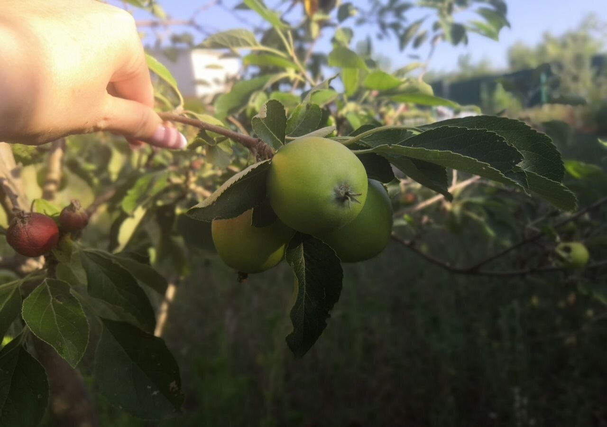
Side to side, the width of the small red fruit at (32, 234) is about 2.7 centimetres.
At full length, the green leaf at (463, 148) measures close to 8.0 centimetres.
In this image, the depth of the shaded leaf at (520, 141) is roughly 33.7 centimetres.
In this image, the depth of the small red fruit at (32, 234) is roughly 39.6 centimetres.
